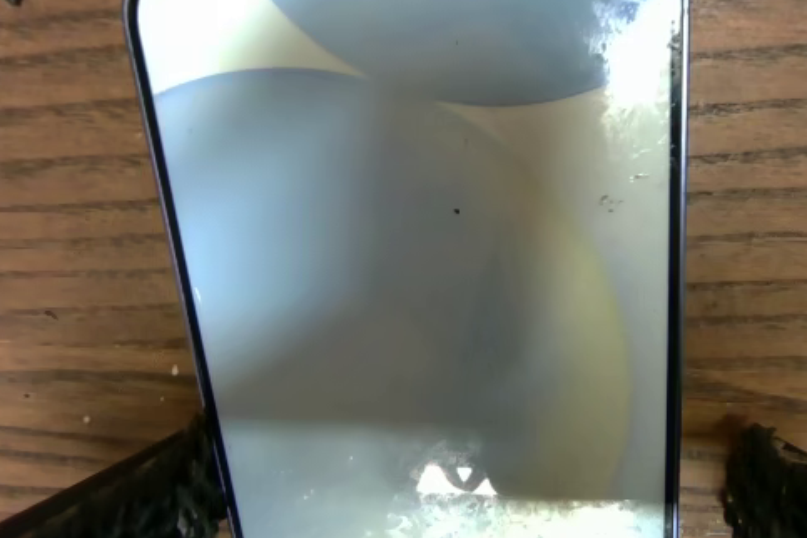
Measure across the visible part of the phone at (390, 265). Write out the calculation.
Actual size ≈ 8.2 cm
Opposite edges: (176, 265), (680, 265)
Size in pixels = 680 - 176 = 504 px
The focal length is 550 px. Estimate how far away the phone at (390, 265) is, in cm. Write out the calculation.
Depth = focal length · actual size / size in pixels = 550 · 8.2 / 504 = 8.9 cm
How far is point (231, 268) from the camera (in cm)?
8.7
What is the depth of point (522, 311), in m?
0.088
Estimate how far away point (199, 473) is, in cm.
8.9
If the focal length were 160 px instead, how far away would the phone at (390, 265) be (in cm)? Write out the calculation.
Depth = focal length · actual size / size in pixels = 160 · 8.2 / 504 = 2.6 cm
